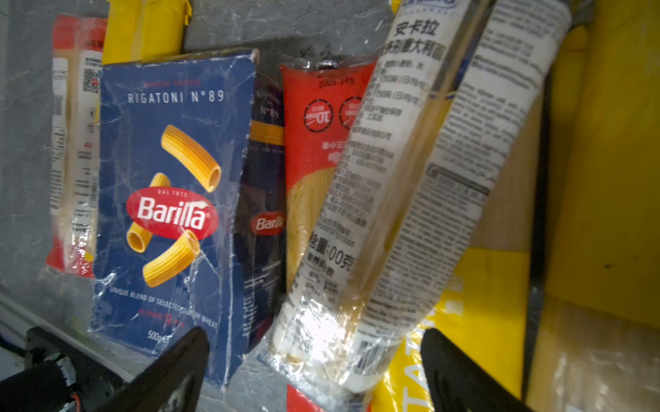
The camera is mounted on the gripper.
Relative to my gripper, is the spaghetti box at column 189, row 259 on the left or the right?
=> left
From this vantage point, how far off is the spaghetti box (cm)? A rough figure will do. Digits only.
=> 16
